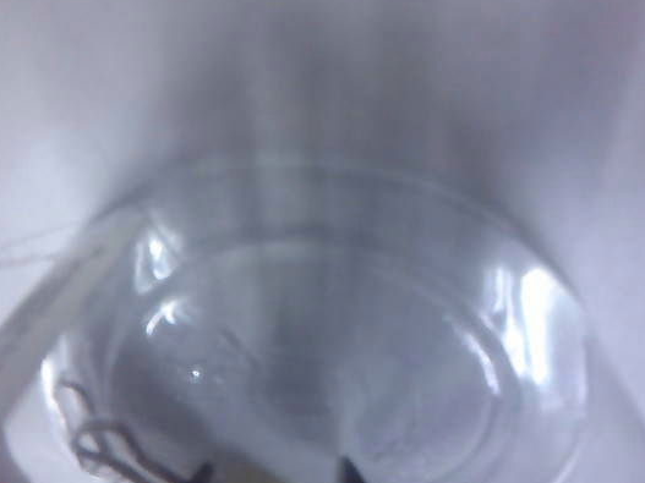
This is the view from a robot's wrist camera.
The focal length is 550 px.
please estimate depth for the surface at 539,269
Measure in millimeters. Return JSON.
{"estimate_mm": 124}
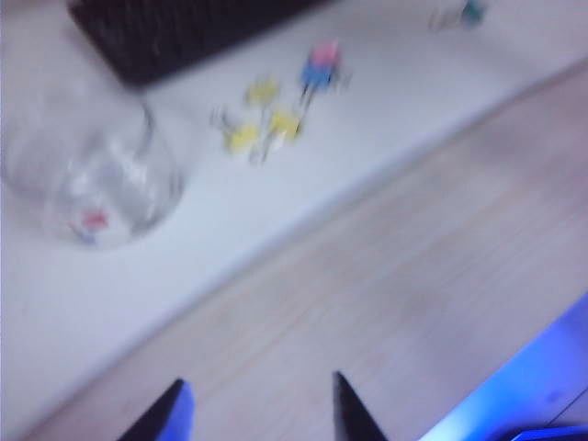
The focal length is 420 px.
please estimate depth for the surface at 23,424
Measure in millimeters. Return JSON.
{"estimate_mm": 236}
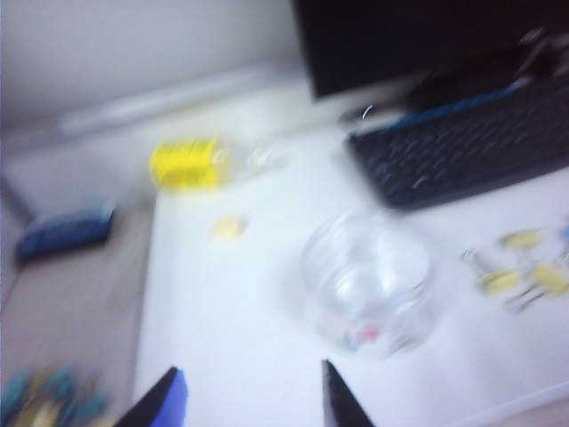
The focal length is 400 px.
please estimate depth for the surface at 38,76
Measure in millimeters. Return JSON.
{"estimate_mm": 526}
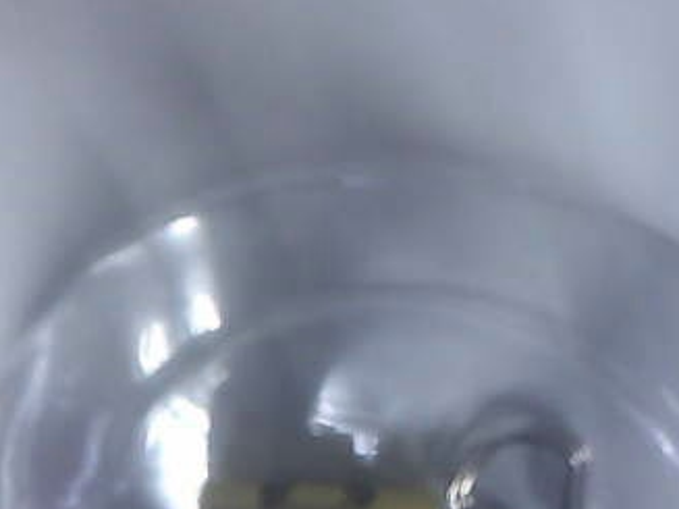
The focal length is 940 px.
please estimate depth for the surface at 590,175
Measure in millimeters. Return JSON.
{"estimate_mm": 82}
